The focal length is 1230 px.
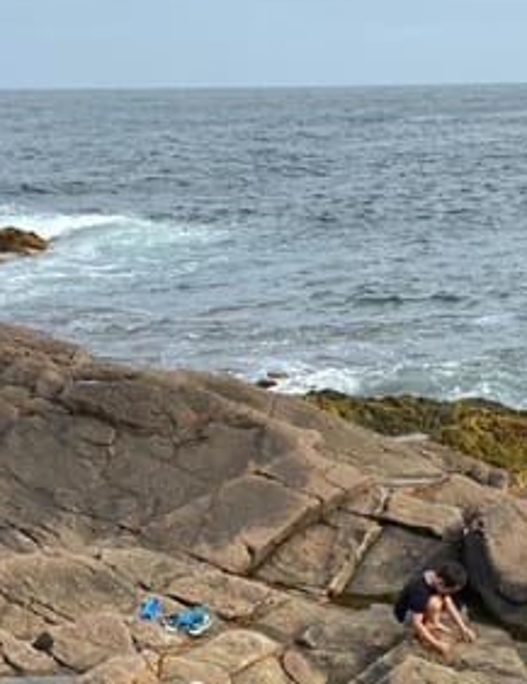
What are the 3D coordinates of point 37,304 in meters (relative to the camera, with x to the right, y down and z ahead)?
(-8.31, -1.34, 46.63)

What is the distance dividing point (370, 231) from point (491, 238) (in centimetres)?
717

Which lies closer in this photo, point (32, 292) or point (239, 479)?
point (239, 479)

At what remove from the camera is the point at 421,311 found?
4448 centimetres

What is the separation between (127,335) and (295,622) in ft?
81.3

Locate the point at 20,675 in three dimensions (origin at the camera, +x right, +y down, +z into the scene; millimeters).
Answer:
(-3044, 4189, 15402)

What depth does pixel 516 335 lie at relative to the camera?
3994 cm

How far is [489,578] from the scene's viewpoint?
1727 centimetres

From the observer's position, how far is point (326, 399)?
2978 centimetres

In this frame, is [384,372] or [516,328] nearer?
[384,372]

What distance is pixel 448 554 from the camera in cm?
1859

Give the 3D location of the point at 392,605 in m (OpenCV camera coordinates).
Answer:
(1.92, 3.94, 18.05)

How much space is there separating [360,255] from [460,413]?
99.2 ft

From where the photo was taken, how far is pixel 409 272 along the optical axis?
53.0 metres

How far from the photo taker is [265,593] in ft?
57.8

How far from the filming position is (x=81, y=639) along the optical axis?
1596cm

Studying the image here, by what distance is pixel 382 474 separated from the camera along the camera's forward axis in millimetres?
21498

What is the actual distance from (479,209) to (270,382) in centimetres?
4427

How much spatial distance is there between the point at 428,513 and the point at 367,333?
21392 mm

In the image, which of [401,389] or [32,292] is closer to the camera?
[401,389]

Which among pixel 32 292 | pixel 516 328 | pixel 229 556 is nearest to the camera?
pixel 229 556

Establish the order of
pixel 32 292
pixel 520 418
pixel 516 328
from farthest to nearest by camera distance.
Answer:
pixel 32 292 → pixel 516 328 → pixel 520 418

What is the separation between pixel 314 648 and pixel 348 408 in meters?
13.1
